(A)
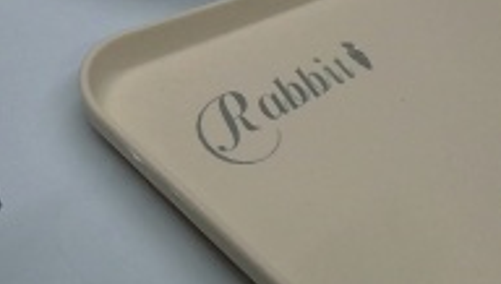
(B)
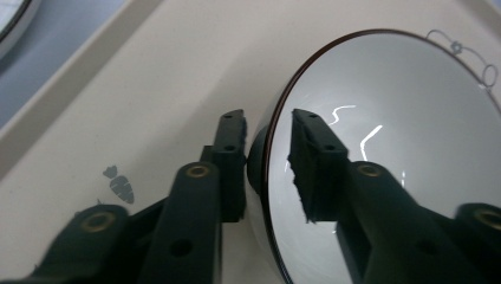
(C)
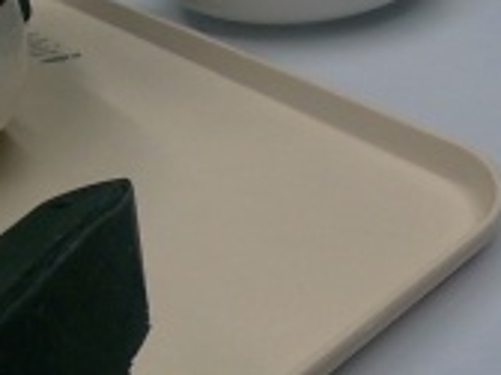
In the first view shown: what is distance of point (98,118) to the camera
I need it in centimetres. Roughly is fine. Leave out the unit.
17
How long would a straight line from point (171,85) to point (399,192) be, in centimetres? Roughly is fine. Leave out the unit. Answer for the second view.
11
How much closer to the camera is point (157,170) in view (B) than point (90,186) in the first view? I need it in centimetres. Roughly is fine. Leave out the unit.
4
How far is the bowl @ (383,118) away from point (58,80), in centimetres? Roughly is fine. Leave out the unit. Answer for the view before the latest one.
15
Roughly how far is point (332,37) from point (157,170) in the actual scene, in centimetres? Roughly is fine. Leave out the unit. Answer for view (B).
14
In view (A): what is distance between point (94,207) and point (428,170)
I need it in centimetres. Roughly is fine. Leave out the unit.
11
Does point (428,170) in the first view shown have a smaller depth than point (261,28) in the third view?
yes
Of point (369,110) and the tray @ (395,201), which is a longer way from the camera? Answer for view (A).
point (369,110)
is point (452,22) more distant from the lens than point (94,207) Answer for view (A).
yes
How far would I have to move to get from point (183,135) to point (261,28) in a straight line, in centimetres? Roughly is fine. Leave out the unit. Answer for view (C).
12
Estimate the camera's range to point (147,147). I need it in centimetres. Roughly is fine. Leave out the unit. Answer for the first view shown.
18
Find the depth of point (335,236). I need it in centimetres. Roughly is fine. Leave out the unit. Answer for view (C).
20
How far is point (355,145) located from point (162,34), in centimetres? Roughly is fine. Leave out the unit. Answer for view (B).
12
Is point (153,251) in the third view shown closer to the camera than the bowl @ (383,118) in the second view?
no
